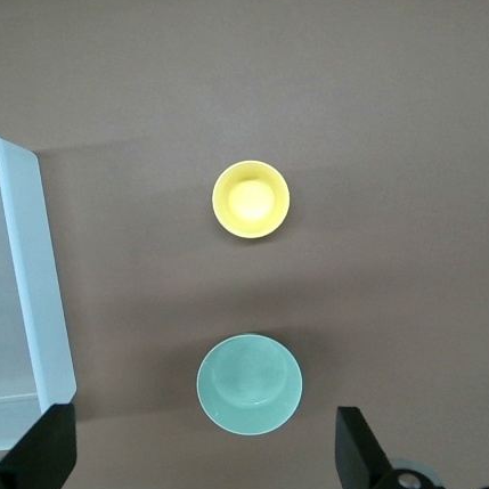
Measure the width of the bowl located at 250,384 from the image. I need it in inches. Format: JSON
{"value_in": 5.0}

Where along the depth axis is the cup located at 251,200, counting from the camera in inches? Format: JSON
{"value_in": 20.4}

